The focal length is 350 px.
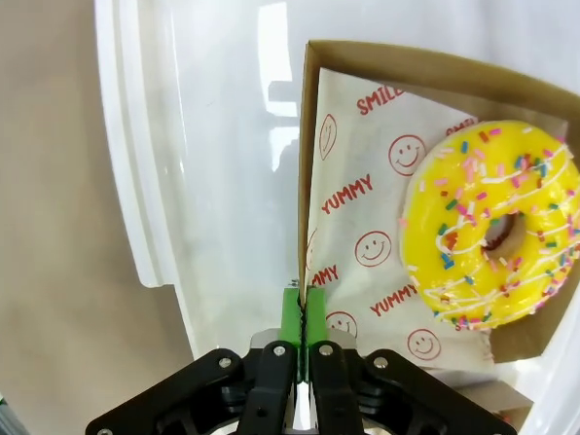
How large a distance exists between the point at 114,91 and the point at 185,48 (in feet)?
0.12

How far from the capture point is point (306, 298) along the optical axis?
0.14 m

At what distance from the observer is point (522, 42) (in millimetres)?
122

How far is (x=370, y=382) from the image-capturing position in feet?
0.32

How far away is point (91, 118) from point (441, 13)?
0.17 metres

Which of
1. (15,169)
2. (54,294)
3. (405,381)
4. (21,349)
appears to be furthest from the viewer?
(21,349)

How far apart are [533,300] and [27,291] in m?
0.30

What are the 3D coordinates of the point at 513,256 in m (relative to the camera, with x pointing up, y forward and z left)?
(-0.016, 0.130, -0.095)

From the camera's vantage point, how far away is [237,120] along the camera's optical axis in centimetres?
14.6

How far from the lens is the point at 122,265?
0.18m

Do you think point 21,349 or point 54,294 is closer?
point 54,294

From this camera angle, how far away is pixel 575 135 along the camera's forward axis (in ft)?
0.39

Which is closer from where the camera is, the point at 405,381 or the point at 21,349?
the point at 405,381

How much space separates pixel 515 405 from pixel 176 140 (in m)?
0.23

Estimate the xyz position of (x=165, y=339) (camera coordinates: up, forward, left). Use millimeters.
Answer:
(-74, 199, 75)

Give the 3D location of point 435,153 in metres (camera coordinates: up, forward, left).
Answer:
(0.025, 0.129, -0.056)

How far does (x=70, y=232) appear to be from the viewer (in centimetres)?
18.0

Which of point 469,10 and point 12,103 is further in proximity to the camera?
point 12,103

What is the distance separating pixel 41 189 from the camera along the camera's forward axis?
0.567 ft

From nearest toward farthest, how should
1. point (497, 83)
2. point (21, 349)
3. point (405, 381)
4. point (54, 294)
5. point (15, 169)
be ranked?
point (405, 381) → point (497, 83) → point (15, 169) → point (54, 294) → point (21, 349)

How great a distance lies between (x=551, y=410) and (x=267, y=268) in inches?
10.30

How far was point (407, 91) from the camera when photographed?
13.4 cm

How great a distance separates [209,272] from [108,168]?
0.07 meters
